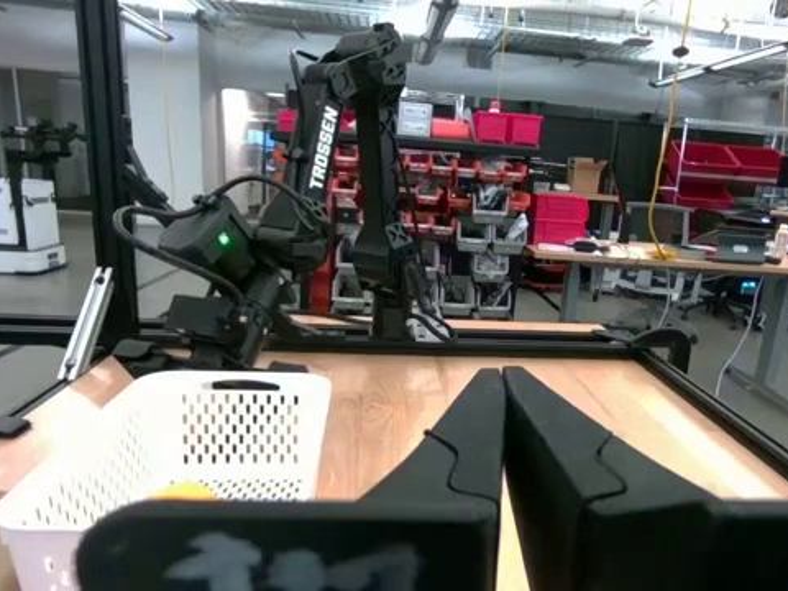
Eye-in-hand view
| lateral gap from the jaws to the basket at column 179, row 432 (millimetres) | 227 to the left |
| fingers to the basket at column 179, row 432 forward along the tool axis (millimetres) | 265 |
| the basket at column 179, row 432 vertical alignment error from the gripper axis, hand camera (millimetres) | 197 down |
